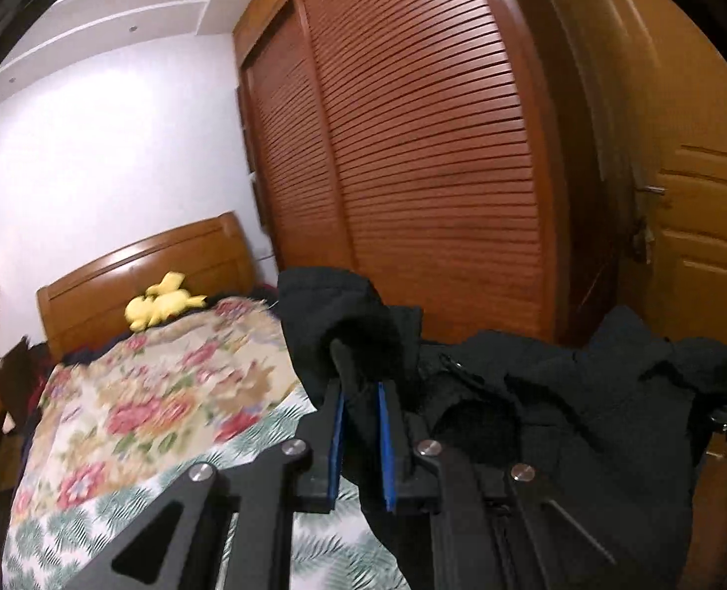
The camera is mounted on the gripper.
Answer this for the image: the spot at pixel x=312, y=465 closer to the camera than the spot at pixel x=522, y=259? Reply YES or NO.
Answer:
YES
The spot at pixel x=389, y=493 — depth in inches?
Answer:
2.5 inches
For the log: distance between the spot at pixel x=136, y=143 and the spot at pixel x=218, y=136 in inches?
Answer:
22.8 inches
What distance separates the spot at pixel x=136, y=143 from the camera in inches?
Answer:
53.7 inches
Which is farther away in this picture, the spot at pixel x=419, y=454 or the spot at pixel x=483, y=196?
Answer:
the spot at pixel x=483, y=196
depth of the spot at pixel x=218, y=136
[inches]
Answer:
66.3 inches
